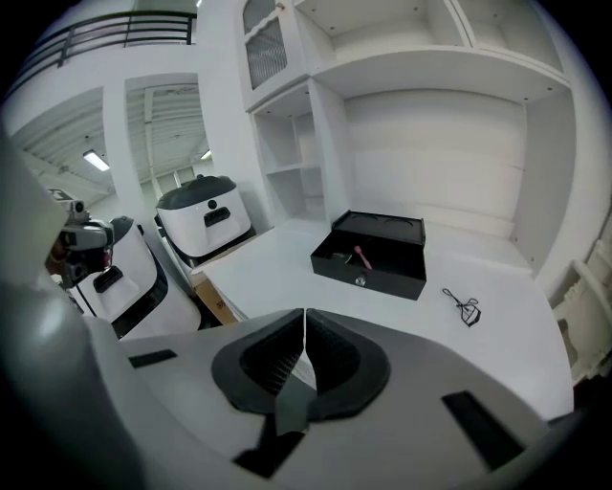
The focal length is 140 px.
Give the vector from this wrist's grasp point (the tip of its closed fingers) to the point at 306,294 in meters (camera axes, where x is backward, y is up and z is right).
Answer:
(-0.197, -0.062, 0.005)

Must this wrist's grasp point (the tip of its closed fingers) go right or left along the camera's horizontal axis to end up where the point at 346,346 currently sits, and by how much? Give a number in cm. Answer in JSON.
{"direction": "right", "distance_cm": 2.8}

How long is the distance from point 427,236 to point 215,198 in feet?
3.342

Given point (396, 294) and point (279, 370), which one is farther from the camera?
point (396, 294)

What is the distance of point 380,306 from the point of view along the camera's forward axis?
0.245m

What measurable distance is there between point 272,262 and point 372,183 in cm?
50.1

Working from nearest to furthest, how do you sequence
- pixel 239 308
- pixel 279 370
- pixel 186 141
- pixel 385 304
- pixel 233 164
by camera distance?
pixel 279 370, pixel 385 304, pixel 239 308, pixel 233 164, pixel 186 141

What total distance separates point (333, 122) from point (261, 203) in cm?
80.2

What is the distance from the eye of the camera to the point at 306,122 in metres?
0.556

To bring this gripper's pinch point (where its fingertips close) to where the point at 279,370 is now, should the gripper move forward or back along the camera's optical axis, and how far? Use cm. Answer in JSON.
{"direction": "back", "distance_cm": 3.0}

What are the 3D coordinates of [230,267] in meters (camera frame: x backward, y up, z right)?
(-0.434, -0.085, -0.248)

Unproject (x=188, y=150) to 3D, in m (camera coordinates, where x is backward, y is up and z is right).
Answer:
(-3.483, 2.973, -3.880)

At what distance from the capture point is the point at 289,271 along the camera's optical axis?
1.246 feet

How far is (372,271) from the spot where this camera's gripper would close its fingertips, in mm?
198

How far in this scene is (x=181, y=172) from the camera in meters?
4.245

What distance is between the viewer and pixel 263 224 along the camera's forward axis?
117.3 cm

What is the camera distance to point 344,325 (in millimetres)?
81

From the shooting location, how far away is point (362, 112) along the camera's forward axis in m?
0.422

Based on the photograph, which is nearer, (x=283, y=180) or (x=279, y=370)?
(x=279, y=370)

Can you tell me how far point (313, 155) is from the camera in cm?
63.4

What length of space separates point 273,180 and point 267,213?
1.696 ft

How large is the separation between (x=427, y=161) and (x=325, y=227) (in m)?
0.458

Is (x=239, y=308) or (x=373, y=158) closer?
(x=239, y=308)

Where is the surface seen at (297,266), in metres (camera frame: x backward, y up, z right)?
(-0.392, -0.069, -0.026)

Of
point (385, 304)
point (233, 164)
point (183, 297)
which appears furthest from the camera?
point (233, 164)

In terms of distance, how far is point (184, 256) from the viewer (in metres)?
0.703

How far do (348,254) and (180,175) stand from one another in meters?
6.836
